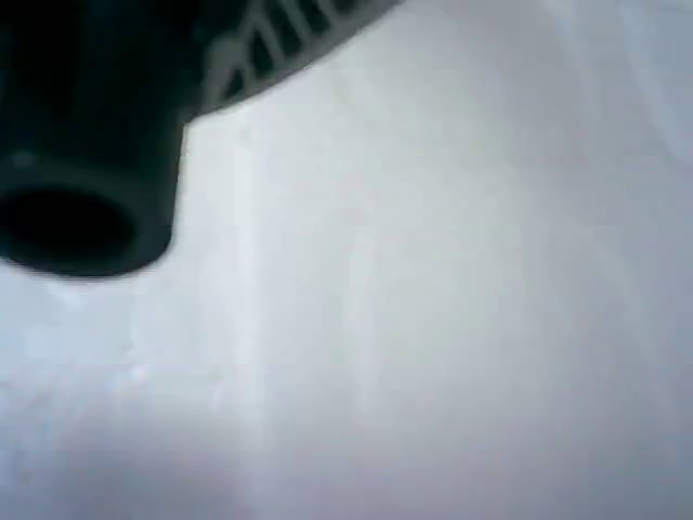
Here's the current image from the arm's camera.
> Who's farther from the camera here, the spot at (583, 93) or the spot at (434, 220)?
the spot at (434, 220)
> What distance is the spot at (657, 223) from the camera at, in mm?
175 millimeters
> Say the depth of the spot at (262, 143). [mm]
170 millimeters
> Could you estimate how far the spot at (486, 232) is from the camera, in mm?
182 millimeters
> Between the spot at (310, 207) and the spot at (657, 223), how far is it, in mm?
124 millimeters
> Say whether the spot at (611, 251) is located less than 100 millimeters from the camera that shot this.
no
